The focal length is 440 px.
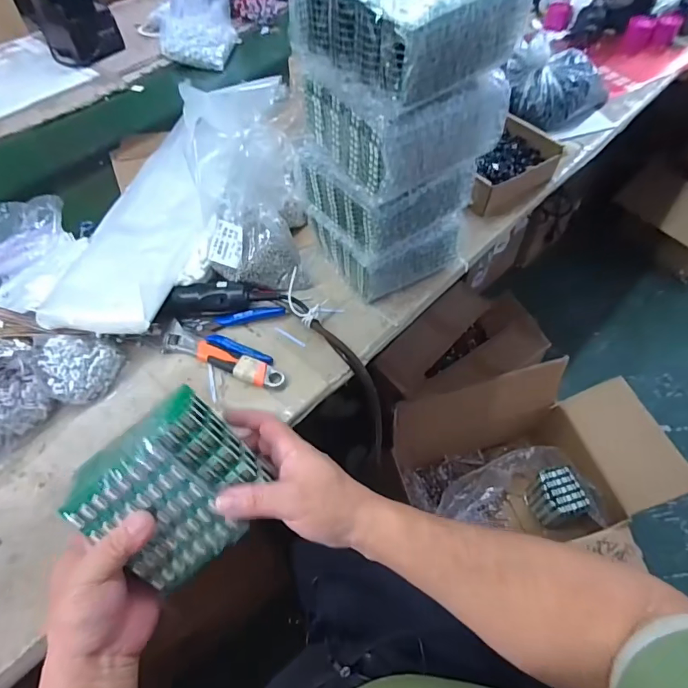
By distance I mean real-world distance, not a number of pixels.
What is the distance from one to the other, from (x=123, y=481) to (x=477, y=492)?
962 millimetres

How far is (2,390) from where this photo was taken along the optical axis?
457 mm

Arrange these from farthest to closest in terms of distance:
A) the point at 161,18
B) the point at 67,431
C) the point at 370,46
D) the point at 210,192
1. the point at 161,18
2. the point at 210,192
3. the point at 67,431
4. the point at 370,46

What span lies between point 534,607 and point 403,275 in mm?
402

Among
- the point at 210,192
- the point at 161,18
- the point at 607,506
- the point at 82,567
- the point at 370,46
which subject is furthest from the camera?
the point at 161,18

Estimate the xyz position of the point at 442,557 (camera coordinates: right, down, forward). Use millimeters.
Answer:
(77, 168, 334)

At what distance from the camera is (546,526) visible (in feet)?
3.474

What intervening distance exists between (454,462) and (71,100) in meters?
1.191

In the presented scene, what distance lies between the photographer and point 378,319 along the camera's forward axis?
581mm

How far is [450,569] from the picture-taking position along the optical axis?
0.330 metres

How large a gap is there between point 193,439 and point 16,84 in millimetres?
1082

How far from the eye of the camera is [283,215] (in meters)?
0.668

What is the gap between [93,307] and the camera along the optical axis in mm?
504

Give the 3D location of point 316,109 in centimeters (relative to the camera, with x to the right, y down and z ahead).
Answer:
(-2.9, -24.0, 48.5)

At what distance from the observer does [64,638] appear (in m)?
0.291

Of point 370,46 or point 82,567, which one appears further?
point 370,46

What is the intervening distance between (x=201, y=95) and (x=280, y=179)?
0.773ft

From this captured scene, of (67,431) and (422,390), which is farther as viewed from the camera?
(422,390)

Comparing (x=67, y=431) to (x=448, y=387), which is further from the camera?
(x=448, y=387)

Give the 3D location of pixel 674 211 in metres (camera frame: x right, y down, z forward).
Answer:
(1.043, -0.409, 1.465)

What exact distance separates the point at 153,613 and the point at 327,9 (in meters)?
0.519

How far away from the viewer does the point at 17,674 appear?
0.360 meters

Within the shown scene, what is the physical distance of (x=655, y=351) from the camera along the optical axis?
4.503ft
